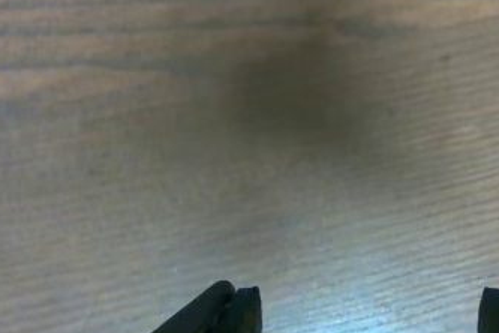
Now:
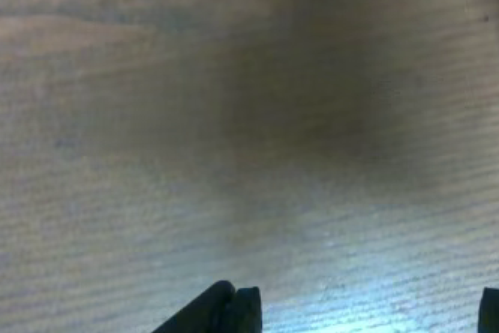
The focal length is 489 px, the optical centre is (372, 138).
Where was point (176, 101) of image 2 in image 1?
[189, 133]
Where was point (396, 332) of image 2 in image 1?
[379, 323]
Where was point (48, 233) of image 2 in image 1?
[83, 247]
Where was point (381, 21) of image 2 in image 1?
[358, 62]
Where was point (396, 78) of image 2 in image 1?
[372, 109]
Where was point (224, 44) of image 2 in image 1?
[228, 85]
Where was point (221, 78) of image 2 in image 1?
[226, 113]
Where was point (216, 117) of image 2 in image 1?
[223, 146]
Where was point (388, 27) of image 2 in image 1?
[365, 67]
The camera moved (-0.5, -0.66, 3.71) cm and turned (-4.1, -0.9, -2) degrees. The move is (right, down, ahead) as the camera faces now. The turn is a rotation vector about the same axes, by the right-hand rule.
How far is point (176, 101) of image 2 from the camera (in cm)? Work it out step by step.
Match in image 1: (189, 133)
Lens distortion: small
Without the rotation = (189, 133) rotated by (4.1, 0.9, 2) degrees = (198, 92)
Parallax in x = 198 − 176 = 22 px
Pixels from centre = 198 − 372 = -174 px
Depth = (focal length × move right − pixels from centre × move ahead) ÷ parallax = (489 × (-0.5) − (-174) × 3.71) ÷ 22 = (-244.5 − (-645.54)) ÷ 22 = 401.04 ÷ 22 = 18.2 cm
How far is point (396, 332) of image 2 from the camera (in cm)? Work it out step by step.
Match in image 1: (379, 323)
Lens distortion: small
Without the rotation = (379, 323) rotated by (4.1, 0.9, 2) degrees = (381, 284)
Parallax in y = 284 − 332 = -48 px
Pixels from centre = 284 − 138 = 146 px
Depth = (focal length × move down − pixels from centre × move ahead) ÷ parallax = (489 × (-0.66) − 146 × 3.71) ÷ (-48) = (-322.74 − 541.66) ÷ (-48) = -864.4 ÷ (-48) = 18.0 cm
